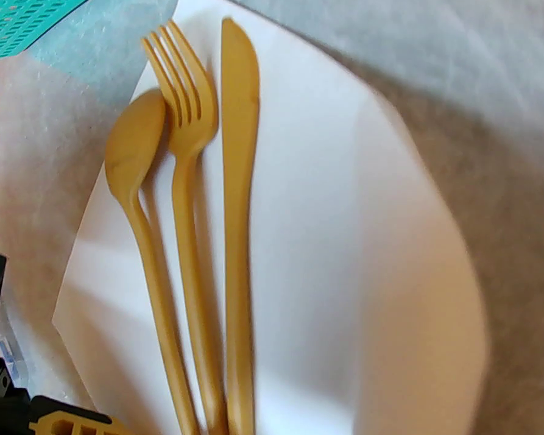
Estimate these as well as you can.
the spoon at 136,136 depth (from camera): 5.5in
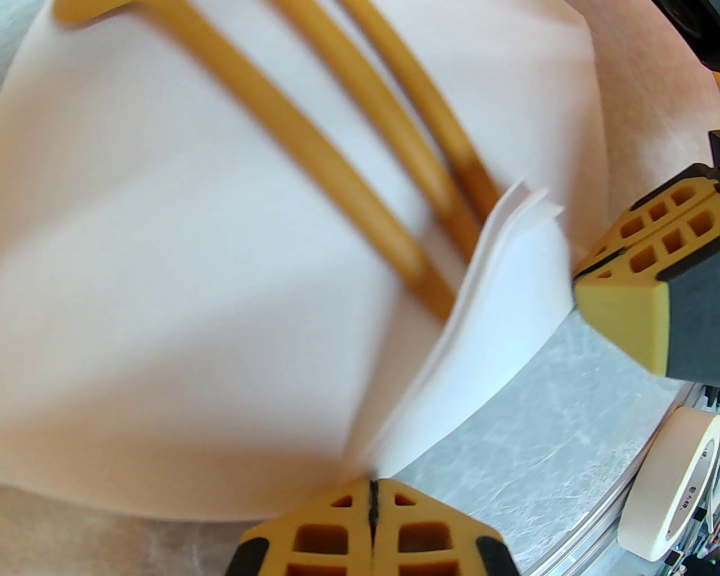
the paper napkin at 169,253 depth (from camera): 2.7in
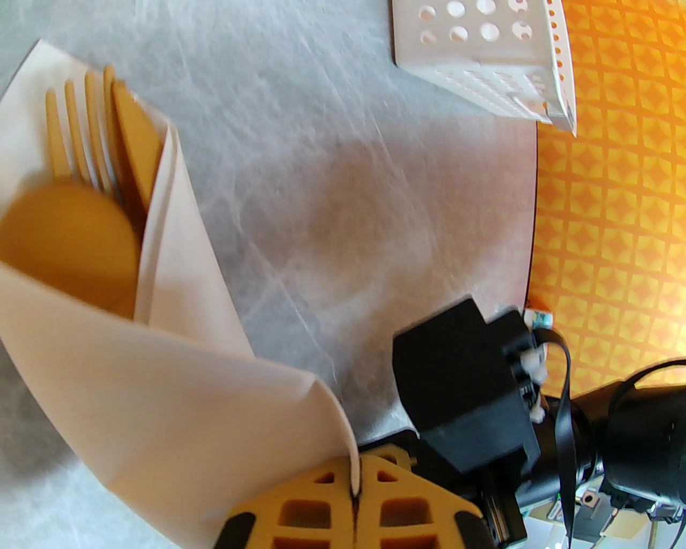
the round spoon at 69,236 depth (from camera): 2.4in
